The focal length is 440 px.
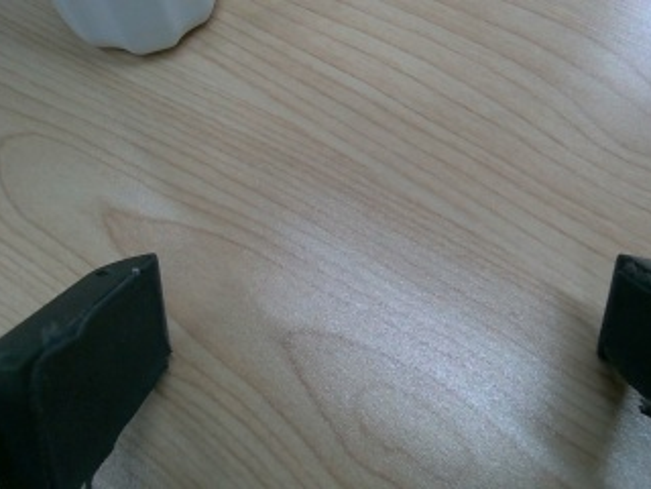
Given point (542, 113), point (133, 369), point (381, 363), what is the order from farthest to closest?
point (542, 113), point (381, 363), point (133, 369)

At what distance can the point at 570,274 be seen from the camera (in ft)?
0.335

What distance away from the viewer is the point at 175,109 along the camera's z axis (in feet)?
0.423

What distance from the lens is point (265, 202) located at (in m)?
0.114

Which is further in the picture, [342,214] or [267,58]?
[267,58]

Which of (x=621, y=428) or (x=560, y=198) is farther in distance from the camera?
(x=560, y=198)

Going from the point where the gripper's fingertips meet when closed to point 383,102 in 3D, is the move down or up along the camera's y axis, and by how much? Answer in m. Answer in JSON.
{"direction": "up", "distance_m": 0.047}

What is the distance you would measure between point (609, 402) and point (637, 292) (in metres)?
0.031

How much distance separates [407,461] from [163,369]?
0.052m

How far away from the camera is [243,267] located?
10.6cm

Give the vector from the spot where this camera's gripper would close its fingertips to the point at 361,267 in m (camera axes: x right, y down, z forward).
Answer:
(-0.005, -0.001, -0.007)

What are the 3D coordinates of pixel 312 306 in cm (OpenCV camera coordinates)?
(-0.3, 1.4, 10.1)

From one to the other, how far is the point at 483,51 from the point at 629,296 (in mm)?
93

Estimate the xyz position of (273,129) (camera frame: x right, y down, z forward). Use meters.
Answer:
(-0.014, -0.032, 0.124)

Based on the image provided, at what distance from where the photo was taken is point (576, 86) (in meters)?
0.128

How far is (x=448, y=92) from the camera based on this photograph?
128 millimetres

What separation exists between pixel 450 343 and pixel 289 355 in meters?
0.035

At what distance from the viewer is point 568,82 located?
0.129 metres

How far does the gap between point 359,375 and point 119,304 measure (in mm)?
50

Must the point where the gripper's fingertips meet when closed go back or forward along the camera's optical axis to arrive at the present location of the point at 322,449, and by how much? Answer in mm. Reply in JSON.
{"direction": "back", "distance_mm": 24}

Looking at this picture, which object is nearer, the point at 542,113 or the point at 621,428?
the point at 621,428

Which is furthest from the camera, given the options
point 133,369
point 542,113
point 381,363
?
point 542,113

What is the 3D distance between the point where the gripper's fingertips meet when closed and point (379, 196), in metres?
0.019

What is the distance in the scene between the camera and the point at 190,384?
0.094 meters

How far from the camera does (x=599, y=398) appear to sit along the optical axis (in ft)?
0.294

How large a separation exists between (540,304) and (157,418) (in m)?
0.087

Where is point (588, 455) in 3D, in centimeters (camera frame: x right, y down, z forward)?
(5.2, 4.2, 8.5)
